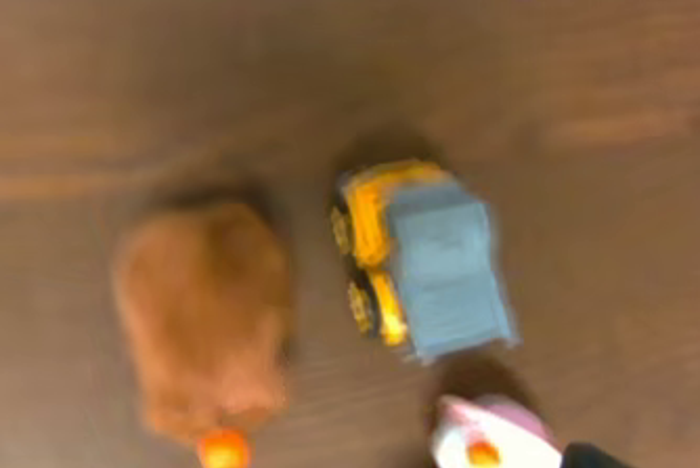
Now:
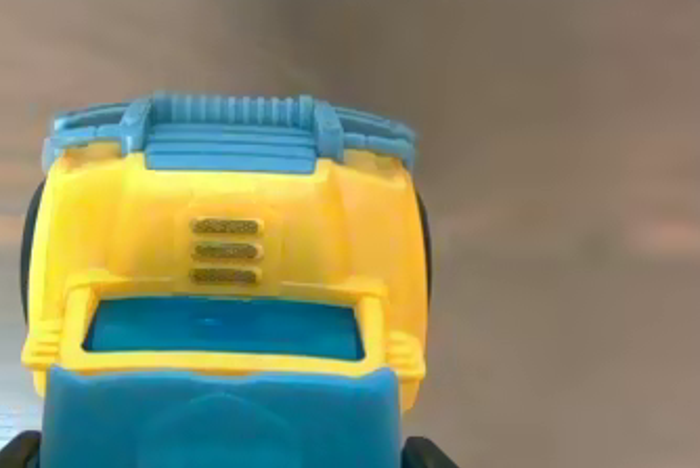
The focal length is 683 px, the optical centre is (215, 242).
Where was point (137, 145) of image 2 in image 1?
moved
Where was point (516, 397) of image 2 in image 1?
hidden
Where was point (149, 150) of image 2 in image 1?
moved
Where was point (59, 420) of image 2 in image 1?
moved
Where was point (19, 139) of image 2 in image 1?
[35, 111]
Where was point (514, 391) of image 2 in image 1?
hidden
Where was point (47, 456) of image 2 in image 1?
on the gripper
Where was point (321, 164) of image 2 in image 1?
moved
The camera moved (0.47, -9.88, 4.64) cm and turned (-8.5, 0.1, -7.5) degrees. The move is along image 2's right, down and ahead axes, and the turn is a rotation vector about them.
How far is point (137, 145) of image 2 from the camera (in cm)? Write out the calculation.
Same point in image 1: it moved, so can't triangulate
Depth ≈ 8.8 cm
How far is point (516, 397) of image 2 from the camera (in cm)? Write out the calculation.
Same point in image 1: hidden, so can't triangulate
Depth ≈ 33.8 cm
